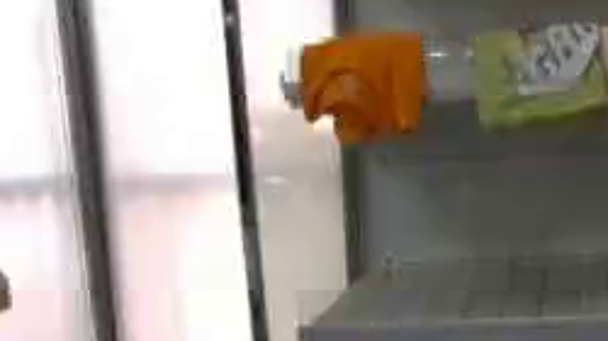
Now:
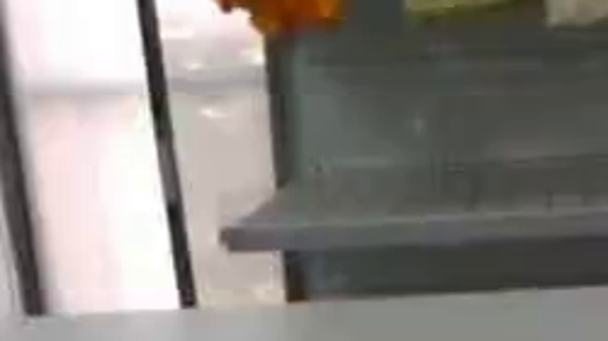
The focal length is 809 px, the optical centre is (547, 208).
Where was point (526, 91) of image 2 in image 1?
[592, 190]
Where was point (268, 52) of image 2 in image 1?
[347, 154]
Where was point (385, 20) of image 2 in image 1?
[460, 127]
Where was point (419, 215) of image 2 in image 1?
[488, 317]
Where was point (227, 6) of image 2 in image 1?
[311, 117]
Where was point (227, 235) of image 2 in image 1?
[303, 333]
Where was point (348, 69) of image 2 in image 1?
[421, 167]
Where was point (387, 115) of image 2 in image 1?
[457, 212]
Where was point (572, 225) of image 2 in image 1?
out of view
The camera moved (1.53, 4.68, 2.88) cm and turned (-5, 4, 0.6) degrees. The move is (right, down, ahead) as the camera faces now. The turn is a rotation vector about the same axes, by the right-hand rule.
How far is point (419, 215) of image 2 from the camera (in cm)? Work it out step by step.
Same point in image 1: (488, 317)
Lens distortion: small
Corrected for the turn = (488, 317) rotated by (5, -4, -0.6) degrees = (432, 247)
Parallax in y = 247 − 215 = 32 px
Pixels from centre = 247 − 208 = 39 px
Depth = (focal length × move down − pixels from centre × move ahead) / parallax = (809 × 4.68 − 39 × 2.88) / 32 = (3786.12 − 112.32) / 32 = 3673.8 / 32 = 114.8 cm
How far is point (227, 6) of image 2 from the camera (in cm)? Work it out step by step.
Same point in image 1: (311, 117)
Lens distortion: small
Corrected for the turn = (311, 117) rotated by (5, -4, -0.6) degrees = (243, 44)
Parallax in y = 44 − 6 = 38 px
Pixels from centre = 44 − 208 = -164 px
Depth = (focal length × move down − pixels from centre × move ahead) / parallax = (809 × 4.68 − (-164) × 2.88) / 38 = (3786.12 − (-472.32)) / 38 = 4258.44 / 38 = 112.1 cm
